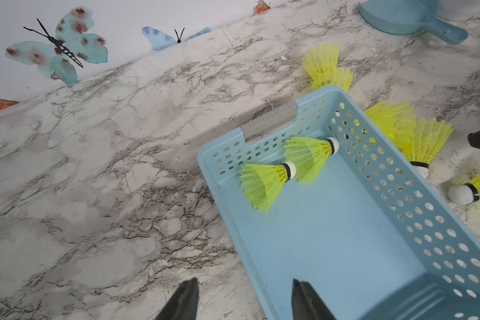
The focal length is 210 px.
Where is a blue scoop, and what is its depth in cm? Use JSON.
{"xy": [402, 12], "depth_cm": 45.7}
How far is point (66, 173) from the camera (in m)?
0.343
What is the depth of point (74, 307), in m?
0.270
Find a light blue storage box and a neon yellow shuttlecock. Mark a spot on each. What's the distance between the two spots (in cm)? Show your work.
Light blue storage box: at (361, 232), depth ≈ 29.0 cm
Neon yellow shuttlecock: at (306, 151), depth ≈ 29.3 cm
Difference across the image ≈ 12.6 cm
Depth difference = 29.3 − 29.0 = 0.3 cm
Total distance = √(difference across the image² + depth difference²) = √(12.6² + 0.3²) = 12.6 cm
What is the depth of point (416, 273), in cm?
26.8
